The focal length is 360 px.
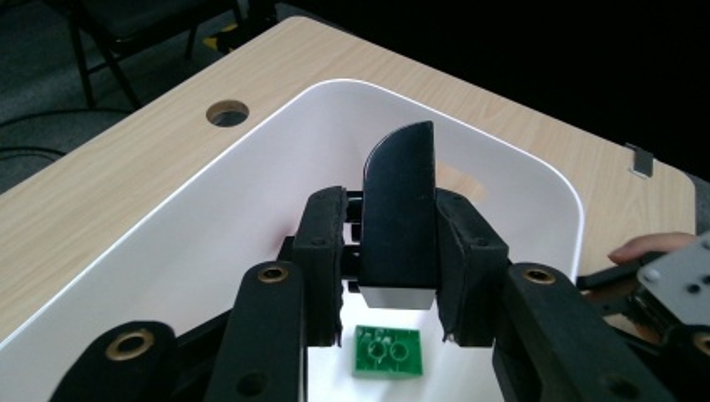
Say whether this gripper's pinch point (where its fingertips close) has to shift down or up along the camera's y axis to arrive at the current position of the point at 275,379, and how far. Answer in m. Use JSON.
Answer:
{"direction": "down", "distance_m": 0.017}

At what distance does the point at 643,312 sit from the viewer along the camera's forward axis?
0.214 meters

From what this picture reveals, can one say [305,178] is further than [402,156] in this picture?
Yes

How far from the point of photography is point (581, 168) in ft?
1.406

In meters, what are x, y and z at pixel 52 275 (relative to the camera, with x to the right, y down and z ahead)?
(-0.246, 0.062, 0.294)

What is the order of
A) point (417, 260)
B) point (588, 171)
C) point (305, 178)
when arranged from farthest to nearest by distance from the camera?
point (588, 171)
point (305, 178)
point (417, 260)

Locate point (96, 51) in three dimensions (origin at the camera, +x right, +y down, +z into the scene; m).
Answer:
(-0.994, -0.576, 1.391)

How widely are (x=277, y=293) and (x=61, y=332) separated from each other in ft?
0.462

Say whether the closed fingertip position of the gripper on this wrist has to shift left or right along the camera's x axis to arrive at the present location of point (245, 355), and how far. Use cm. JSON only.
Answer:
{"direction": "left", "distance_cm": 2.6}

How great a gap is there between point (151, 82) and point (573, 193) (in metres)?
1.577

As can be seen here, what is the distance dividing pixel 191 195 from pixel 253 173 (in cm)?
4.8

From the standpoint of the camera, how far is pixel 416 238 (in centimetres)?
9.2

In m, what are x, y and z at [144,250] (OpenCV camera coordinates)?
(-0.099, 0.024, 0.172)

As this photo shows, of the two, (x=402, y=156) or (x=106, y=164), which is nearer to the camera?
(x=402, y=156)

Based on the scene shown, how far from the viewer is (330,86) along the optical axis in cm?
24.1

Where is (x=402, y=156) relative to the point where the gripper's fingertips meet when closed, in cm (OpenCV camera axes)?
(0.4, -1.9, -0.8)

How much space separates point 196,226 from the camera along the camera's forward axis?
20.0 cm

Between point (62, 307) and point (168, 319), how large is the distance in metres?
0.073

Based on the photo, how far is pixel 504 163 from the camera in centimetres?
22.6

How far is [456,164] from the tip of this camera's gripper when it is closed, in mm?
150

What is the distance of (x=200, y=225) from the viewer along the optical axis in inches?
7.94

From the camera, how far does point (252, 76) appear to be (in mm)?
477

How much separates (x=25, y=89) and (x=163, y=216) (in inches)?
65.24

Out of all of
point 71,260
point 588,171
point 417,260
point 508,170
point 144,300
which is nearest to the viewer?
point 417,260

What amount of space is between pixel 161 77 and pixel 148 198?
1313mm

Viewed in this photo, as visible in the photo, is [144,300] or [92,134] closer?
[144,300]

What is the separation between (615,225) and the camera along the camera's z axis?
38.2cm
